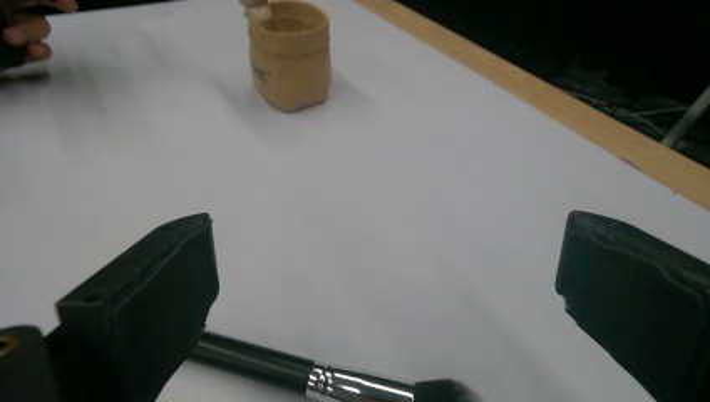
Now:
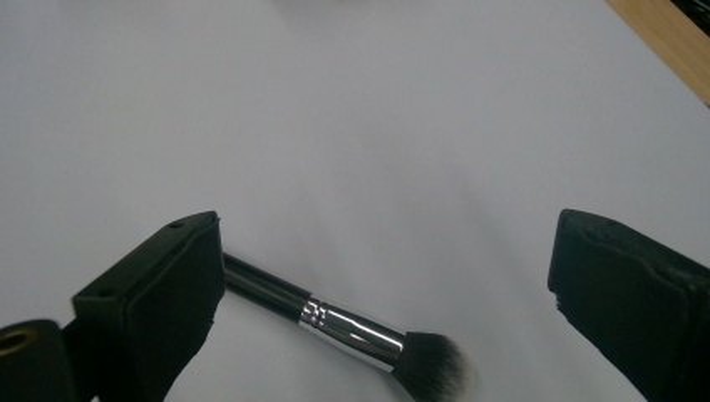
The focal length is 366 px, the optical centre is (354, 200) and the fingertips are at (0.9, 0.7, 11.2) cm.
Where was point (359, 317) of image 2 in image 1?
[365, 375]
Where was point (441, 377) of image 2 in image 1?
out of view
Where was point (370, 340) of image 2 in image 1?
[381, 397]
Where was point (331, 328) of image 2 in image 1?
[340, 392]
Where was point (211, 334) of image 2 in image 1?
out of view
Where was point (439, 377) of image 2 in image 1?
out of view
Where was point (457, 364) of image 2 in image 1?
[469, 400]
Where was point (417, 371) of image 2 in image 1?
out of view
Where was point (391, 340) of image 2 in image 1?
[401, 393]
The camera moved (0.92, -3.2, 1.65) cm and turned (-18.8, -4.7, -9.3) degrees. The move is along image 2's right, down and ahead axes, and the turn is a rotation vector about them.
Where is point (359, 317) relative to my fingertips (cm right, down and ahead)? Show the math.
Same point in image 1: (365, 375)
Lens distortion: small
Without the rotation = (365, 375) rotated by (18.8, 4.7, 9.3) degrees = (376, 246)
Parallax in y = 246 − 317 = -71 px
Pixels from centre = 246 − 200 = 46 px
Depth = (focal length × move down − pixels from centre × move ahead) ÷ parallax = (366 × (-3.2) − 46 × 1.65) ÷ (-71) = (-1171.2 − 75.9) ÷ (-71) = -1247.1 ÷ (-71) = 17.6 cm
Right of the camera = (x − centre x) × depth ÷ focal length = (359 − 354) × 17.6 ÷ 366 = 0.2 cm
Down from the camera = (y − centre y) × depth ÷ focal length = (317 − 200) × 17.6 ÷ 366 = 5.6 cm
From the fingertips = (right, down, depth) − fingertips = (0.2, 5.6, 17.6) − (0.9, 0.7, 11.2) = (-0.7, 4.9, 6.4) cm
Would closing now pinch that exact spot? no
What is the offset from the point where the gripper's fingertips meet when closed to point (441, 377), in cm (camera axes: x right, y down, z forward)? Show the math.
Same point in image 1: out of view, so can't triangulate
Depth ≈ 16.3 cm
Right of the camera = (x − centre x) × depth ÷ focal length = (441 − 354) × 16.3 ÷ 366 = 3.9 cm
Down from the camera = (y − centre y) × depth ÷ focal length = (377 − 200) × 16.3 ÷ 366 = 7.9 cm
From the fingertips = (right, down, depth) − fingertips = (3.9, 7.9, 16.3) − (0.9, 0.7, 11.2) = (3.0, 7.2, 5.1) cm
Would closing now pinch that exact spot? no
